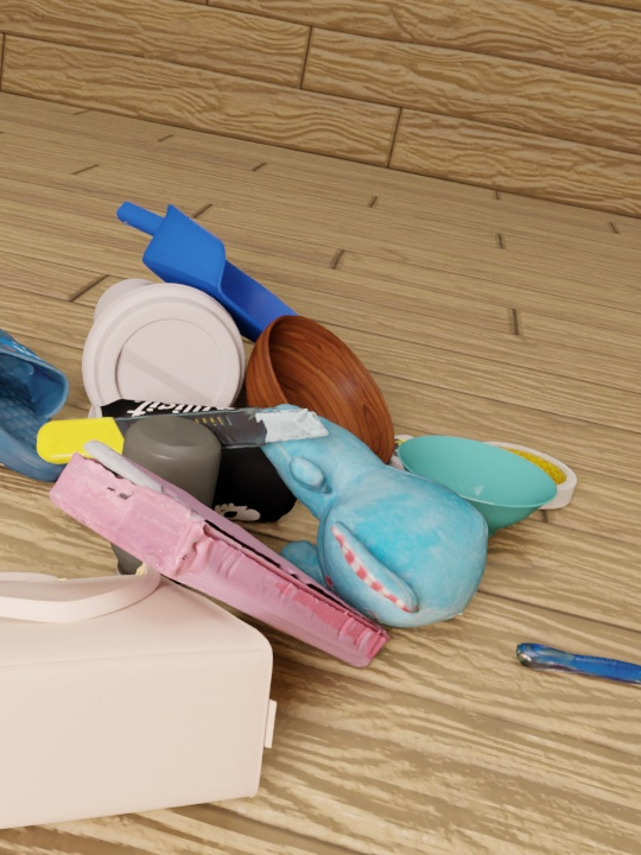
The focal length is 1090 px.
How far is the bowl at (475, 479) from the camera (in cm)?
84.0
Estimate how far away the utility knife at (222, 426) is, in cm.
69.3
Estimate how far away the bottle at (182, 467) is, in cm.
66.6
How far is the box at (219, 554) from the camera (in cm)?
57.6
